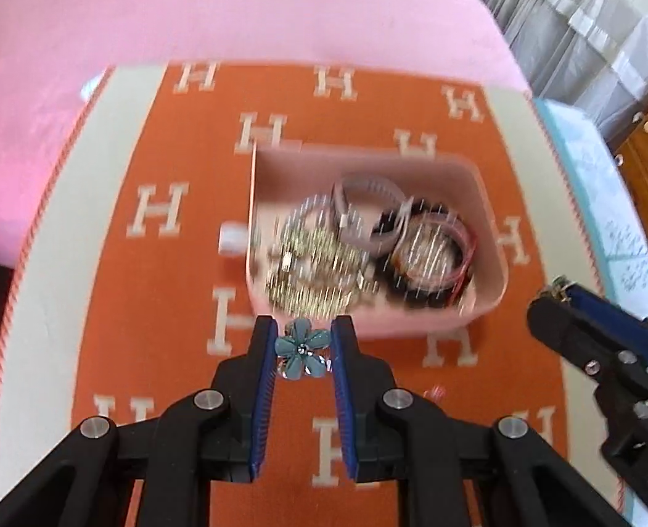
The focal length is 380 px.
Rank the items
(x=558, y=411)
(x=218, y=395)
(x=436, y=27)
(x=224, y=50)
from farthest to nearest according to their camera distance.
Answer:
(x=436, y=27) → (x=224, y=50) → (x=558, y=411) → (x=218, y=395)

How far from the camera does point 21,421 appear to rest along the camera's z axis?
0.635ft

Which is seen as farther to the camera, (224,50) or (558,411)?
(224,50)

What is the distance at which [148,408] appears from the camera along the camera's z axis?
220 mm

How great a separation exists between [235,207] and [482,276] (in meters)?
0.200

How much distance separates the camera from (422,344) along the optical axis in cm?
26.4

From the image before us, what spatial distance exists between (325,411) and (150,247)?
0.174 meters

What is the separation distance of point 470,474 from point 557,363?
26.1 centimetres

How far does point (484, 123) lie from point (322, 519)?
0.403 meters

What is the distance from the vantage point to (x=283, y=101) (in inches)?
13.78

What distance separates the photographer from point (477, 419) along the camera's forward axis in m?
0.243

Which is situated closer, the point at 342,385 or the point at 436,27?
the point at 342,385

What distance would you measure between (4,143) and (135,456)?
644 millimetres

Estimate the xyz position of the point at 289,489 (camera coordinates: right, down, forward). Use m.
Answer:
(-0.020, 0.145, 0.211)

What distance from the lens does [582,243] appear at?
1.063 feet

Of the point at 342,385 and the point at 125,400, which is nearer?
the point at 342,385

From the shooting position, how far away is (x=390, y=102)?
1.209ft

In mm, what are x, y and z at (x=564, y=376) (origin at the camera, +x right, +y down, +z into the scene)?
(201, 99, 263)

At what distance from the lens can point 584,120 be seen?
425 mm

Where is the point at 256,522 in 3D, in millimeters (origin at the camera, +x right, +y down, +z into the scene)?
(-40, 167, 198)

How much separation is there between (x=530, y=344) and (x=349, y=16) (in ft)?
2.281

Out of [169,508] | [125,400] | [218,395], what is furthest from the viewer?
[125,400]

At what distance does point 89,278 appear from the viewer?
25.0 centimetres
